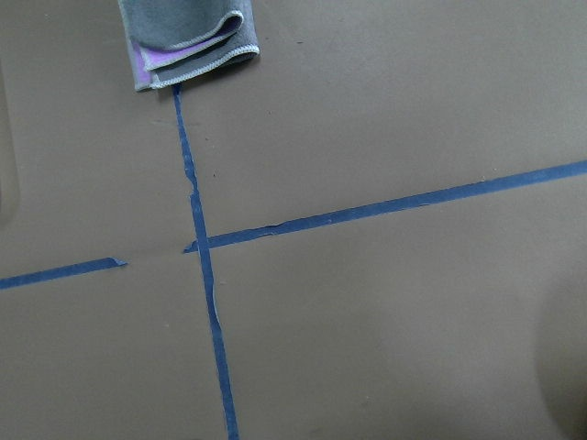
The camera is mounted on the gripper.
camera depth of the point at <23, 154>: 412 mm.
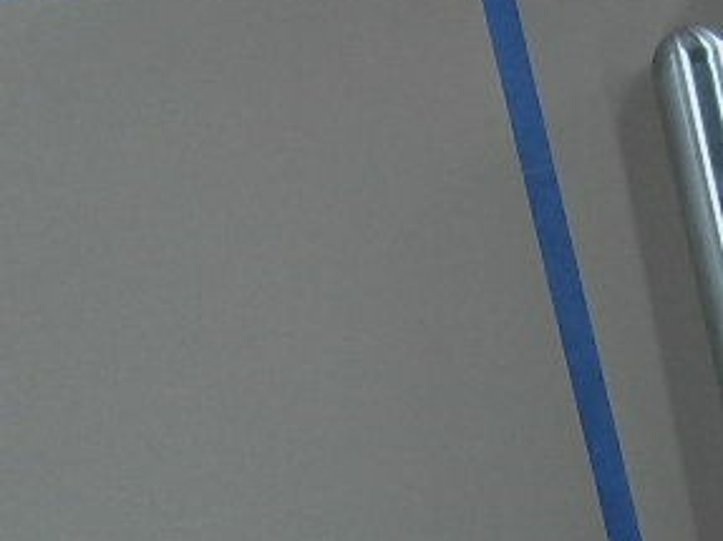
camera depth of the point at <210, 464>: 360 mm.
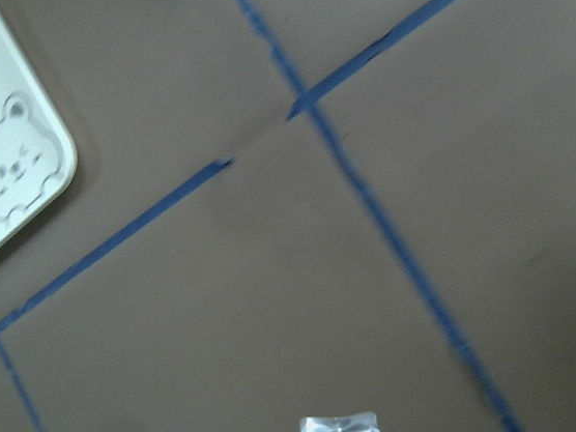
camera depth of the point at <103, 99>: 412 mm.
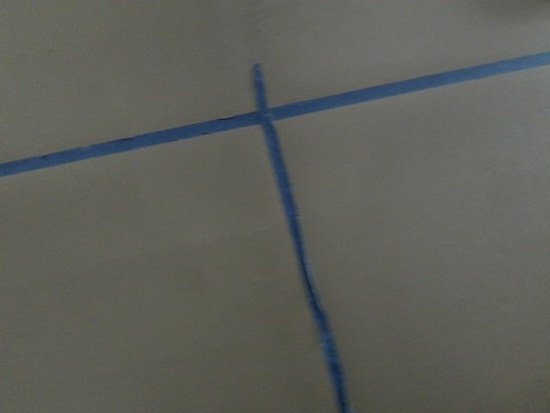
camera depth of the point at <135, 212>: 287 mm.
